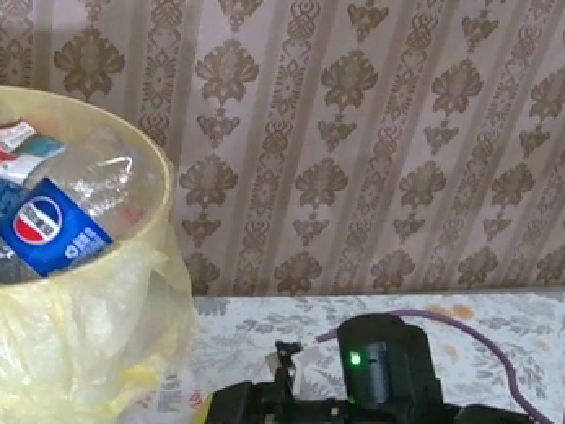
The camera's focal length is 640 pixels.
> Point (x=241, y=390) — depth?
577 millimeters
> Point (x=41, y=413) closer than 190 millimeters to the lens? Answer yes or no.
No
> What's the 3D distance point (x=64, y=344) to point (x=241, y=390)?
281 millimeters
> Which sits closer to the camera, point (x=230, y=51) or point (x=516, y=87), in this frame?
Point (x=230, y=51)
